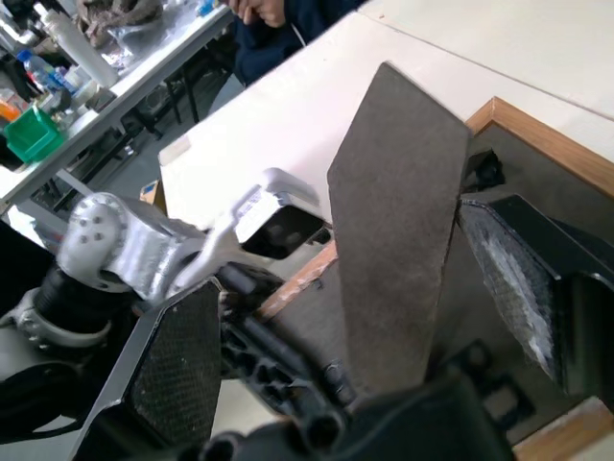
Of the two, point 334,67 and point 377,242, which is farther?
point 334,67

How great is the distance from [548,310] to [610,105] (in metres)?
0.309

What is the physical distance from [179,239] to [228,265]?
0.126 feet

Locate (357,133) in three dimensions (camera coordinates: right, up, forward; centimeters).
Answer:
(1.6, 2.8, 10.9)

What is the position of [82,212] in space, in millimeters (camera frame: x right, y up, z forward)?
(-142, 11, 242)

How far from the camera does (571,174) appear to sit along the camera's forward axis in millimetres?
164

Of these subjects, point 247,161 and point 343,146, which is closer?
point 343,146

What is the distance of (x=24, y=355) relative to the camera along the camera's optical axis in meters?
0.267

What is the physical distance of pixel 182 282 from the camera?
8.33 inches

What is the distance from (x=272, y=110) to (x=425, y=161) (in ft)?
1.493

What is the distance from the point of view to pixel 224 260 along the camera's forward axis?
20.8 centimetres

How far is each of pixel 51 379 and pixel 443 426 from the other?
0.314 meters

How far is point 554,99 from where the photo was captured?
30.7 cm

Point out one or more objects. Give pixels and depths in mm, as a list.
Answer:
- leg [393, 220]: 104 mm

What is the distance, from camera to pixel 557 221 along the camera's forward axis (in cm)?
7.4

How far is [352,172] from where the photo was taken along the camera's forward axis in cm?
10.9

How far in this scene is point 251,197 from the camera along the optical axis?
211mm

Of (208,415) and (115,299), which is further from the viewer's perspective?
(115,299)
